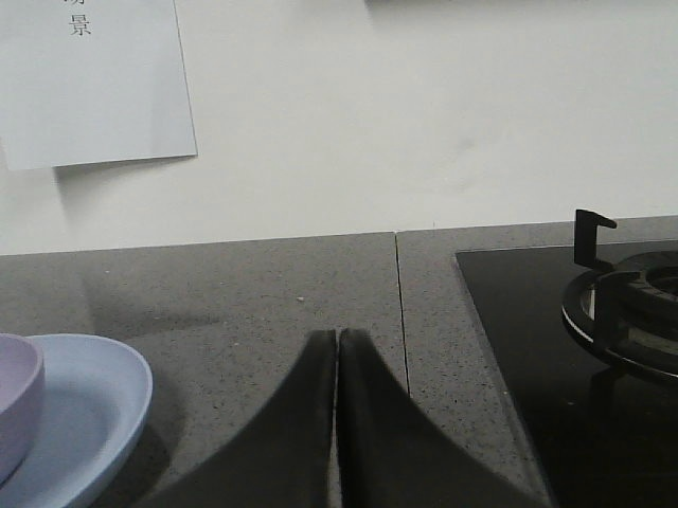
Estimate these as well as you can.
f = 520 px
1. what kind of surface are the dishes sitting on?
a speckled grey countertop
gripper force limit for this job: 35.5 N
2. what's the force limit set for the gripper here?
the gripper force limit is 35.5 N.
3. Which has the larger depth value, the spot at (246, 336) or the spot at (531, 236)?
the spot at (531, 236)
4. So which is further, the spot at (418, 304) or the spot at (613, 379)?
the spot at (418, 304)
5. I want to know how far the plate seen at (74, 424) is from the camera.
12.3 inches
6. Find the distance between the spot at (626, 42) and the plate seen at (74, 424).
23.8 inches
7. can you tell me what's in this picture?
a speckled grey counter with a blue dish and a purple one at the left, a black gas stove at the right, a sheet of paper on the white wall behind, and dark gripper fingers at the bottom.
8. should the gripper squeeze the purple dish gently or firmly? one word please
gently
